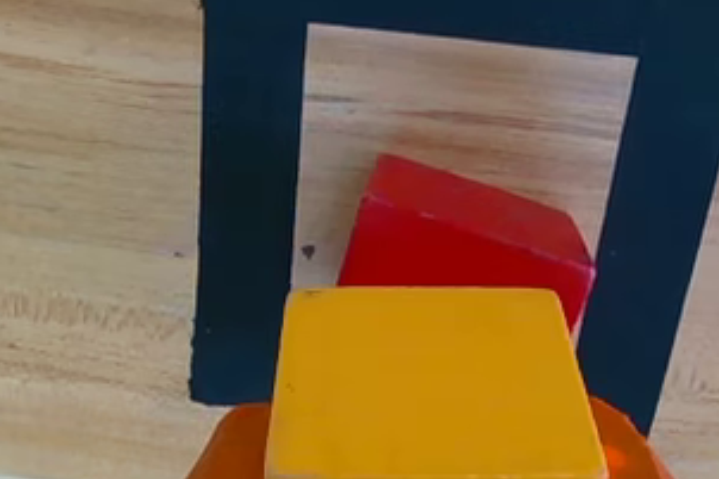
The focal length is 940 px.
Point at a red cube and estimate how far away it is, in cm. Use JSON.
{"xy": [467, 232], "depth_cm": 14.9}
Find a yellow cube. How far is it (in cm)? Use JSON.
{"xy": [432, 439], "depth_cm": 11.8}
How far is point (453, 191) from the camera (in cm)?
17.1
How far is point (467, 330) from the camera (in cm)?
13.2
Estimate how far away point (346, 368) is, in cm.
12.7
